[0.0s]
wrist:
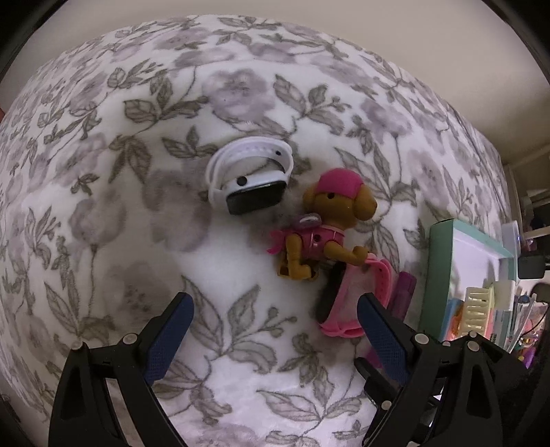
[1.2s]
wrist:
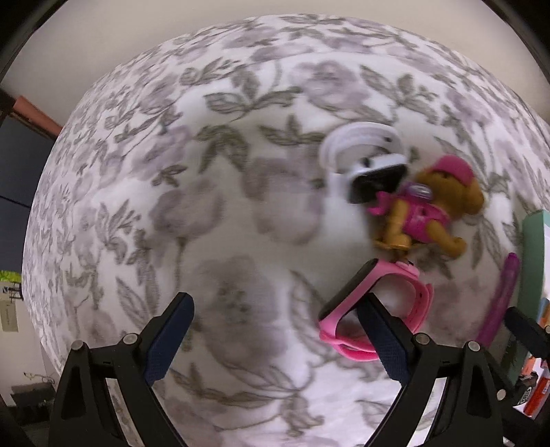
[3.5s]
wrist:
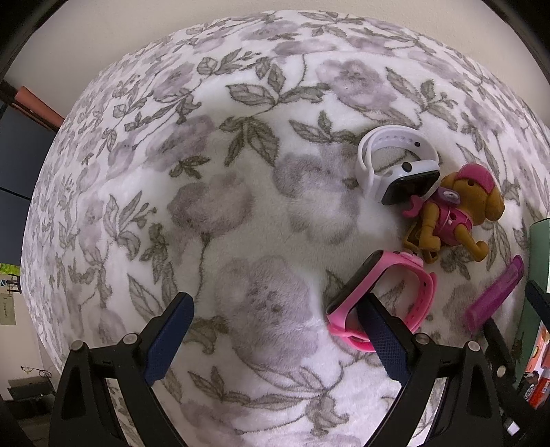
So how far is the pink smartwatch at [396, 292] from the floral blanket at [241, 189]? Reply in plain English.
As the crow flies, the pink smartwatch at [396, 292] to the floral blanket at [241, 189] is 11.6 centimeters.
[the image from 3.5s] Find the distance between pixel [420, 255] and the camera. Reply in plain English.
The range from the camera to pixel [420, 255] is 10.5 centimeters.
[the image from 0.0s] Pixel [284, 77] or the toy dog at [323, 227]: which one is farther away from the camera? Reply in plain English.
Comparing how far pixel [284, 77] and the toy dog at [323, 227] are from the camera, the farther is pixel [284, 77].
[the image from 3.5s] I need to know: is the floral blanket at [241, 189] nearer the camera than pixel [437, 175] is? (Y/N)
N
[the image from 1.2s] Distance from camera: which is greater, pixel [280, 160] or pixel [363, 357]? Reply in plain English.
Between pixel [280, 160] and pixel [363, 357], the one lying at greater depth is pixel [280, 160].
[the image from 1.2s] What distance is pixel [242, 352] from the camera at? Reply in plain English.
Seen from the camera, pixel [242, 352] lies at a depth of 11.6 centimeters.
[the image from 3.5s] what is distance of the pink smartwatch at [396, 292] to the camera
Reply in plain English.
Relative to the camera, the pink smartwatch at [396, 292] sits at a depth of 10.6 centimeters.
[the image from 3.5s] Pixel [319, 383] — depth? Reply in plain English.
The image puts pixel [319, 383] at a depth of 10.5 centimeters.
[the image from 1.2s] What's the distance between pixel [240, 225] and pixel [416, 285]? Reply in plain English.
The estimated distance from pixel [416, 285] to pixel [240, 225] is 11.2 centimeters.
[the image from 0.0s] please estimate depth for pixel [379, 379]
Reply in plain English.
Seen from the camera, pixel [379, 379] lies at a depth of 10.7 centimeters.
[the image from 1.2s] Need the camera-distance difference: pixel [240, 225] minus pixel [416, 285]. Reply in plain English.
The range offset of pixel [240, 225] beyond pixel [416, 285] is 3.4 centimeters.
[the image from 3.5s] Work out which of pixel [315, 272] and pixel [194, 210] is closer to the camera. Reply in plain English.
Comparing how far pixel [315, 272] and pixel [194, 210] are from the camera, the nearer is pixel [315, 272].
